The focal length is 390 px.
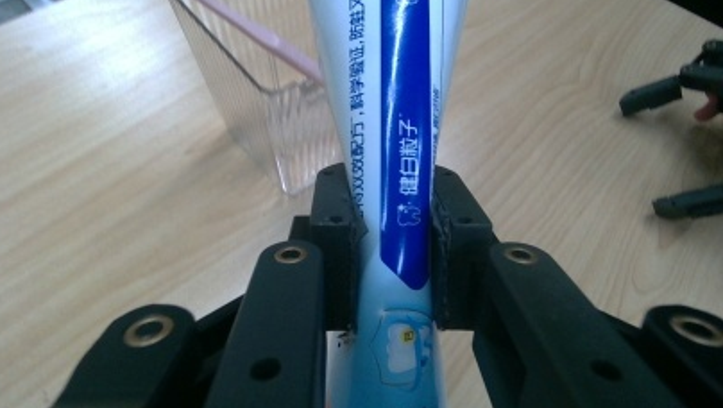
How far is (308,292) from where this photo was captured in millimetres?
65

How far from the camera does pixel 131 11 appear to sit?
34.1cm

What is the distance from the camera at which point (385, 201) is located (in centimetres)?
8.6

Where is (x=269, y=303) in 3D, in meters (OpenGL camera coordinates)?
(-0.015, -0.016, -0.063)

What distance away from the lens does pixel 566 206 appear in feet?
0.932

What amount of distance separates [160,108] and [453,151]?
0.227m

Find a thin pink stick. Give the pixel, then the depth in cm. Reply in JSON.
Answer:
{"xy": [251, 27], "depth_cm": 21.6}

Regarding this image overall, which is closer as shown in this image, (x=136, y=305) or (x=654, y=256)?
(x=136, y=305)

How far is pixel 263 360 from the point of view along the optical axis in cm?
5.2

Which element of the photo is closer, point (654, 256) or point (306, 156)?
point (306, 156)

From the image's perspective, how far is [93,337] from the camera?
218mm

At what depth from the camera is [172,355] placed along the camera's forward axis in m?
0.054

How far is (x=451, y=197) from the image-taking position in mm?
91

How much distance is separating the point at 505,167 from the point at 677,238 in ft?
0.432

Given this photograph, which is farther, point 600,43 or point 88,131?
point 600,43

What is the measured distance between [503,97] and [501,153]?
59 mm

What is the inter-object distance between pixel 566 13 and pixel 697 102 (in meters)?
0.146

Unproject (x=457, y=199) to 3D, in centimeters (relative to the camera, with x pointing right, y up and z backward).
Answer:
(2.2, 0.1, -9.1)
